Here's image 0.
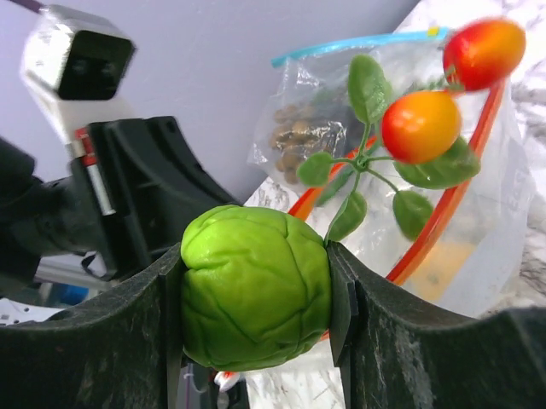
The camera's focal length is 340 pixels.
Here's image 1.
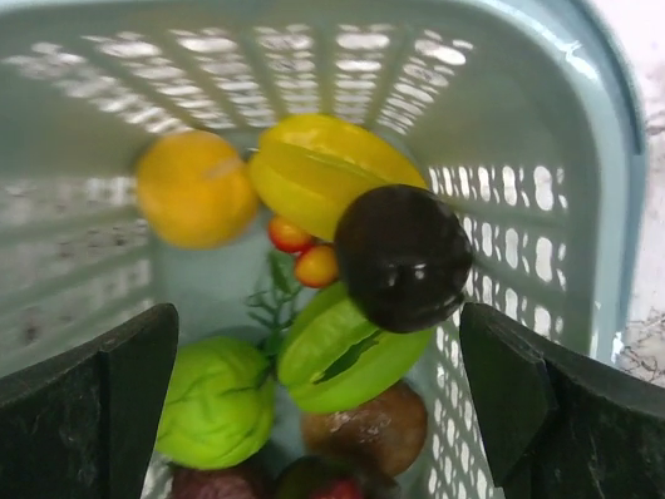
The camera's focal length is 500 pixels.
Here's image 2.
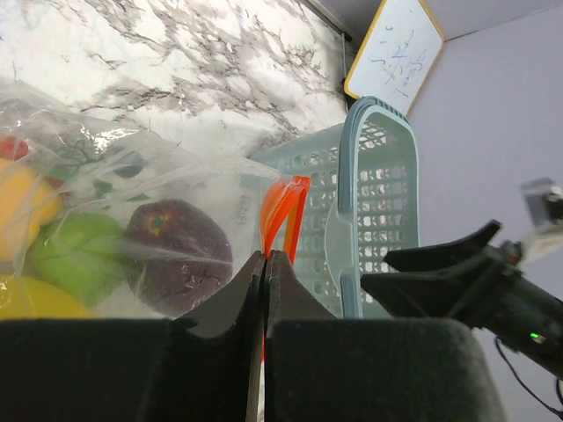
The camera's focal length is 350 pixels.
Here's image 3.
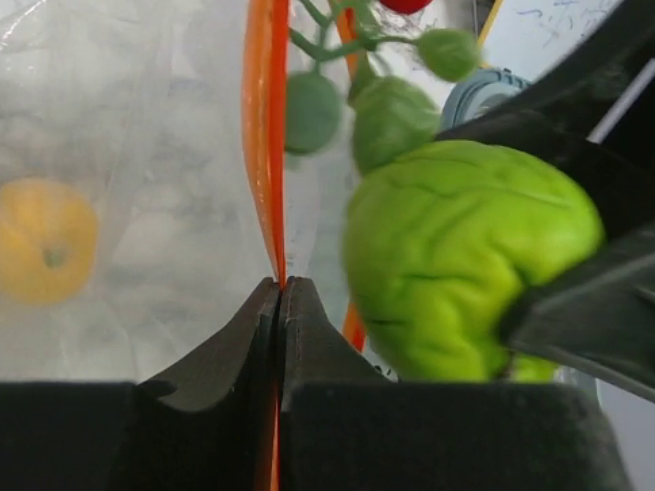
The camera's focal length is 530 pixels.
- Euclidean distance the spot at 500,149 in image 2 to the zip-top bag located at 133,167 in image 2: 73.6cm.
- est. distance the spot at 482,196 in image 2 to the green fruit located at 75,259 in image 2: 77.5cm.
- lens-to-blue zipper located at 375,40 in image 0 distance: 46.9cm.
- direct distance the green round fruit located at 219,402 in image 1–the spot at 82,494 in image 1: 14.7cm.
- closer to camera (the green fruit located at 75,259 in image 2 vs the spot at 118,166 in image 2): The green fruit located at 75,259 in image 2.
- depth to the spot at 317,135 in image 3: 15.2cm.
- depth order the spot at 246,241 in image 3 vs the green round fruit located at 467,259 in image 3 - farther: The spot at 246,241 in image 3.
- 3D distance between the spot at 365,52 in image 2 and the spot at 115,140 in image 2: 47.5cm.
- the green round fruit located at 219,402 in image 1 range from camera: 23.6cm.
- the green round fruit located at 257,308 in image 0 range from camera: 10.9cm.
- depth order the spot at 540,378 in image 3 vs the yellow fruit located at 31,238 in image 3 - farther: The yellow fruit located at 31,238 in image 3.
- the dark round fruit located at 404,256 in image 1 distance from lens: 19.0cm.
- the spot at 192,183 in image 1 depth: 22.7cm.
